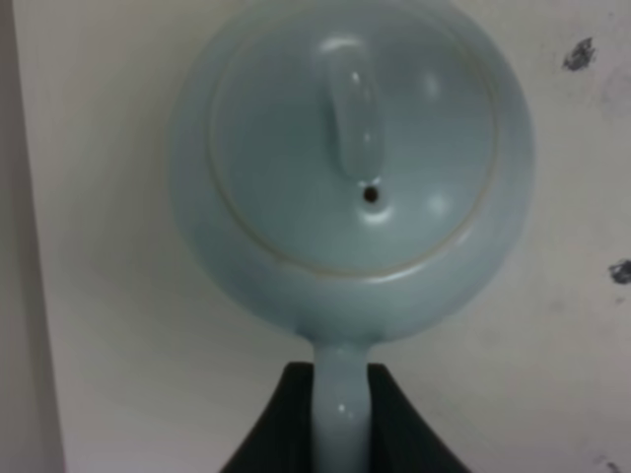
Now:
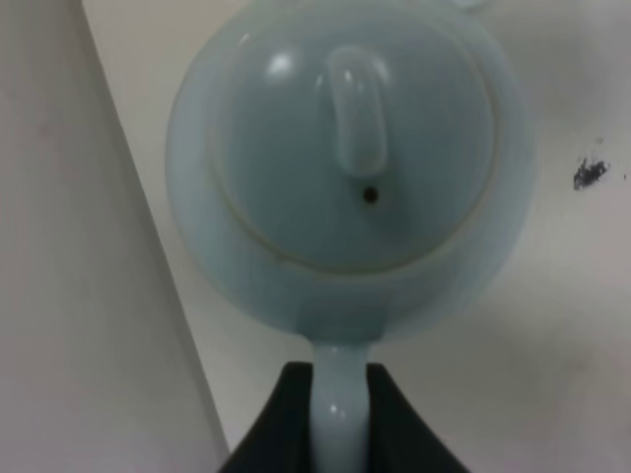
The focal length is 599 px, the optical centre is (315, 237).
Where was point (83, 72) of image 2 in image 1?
out of view
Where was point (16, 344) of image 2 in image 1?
out of view
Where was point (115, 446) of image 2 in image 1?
out of view
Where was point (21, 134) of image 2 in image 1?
out of view
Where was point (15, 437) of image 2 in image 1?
out of view
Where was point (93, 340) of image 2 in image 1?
out of view
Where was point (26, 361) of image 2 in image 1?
out of view
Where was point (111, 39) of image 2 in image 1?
out of view
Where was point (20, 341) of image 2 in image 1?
out of view
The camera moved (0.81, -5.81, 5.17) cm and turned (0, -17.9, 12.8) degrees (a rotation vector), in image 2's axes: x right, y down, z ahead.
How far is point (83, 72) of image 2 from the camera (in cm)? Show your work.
In image 1: out of view, so can't triangulate
Depth ~ 31.3 cm
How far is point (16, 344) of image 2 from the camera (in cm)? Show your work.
In image 1: out of view, so can't triangulate
Depth ~ 35.2 cm
